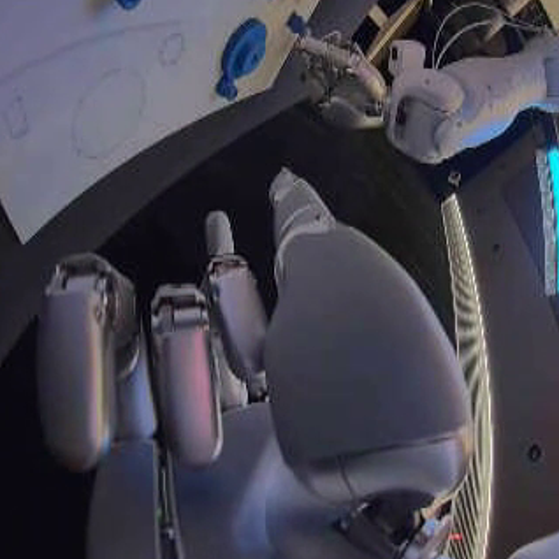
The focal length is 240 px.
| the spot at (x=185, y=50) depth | 150 mm. |
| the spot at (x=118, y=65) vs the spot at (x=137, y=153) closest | The spot at (x=118, y=65). |
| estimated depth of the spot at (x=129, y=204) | 253 mm. |
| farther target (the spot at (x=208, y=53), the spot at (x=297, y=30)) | The spot at (x=297, y=30). |
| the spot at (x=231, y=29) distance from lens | 173 mm. |
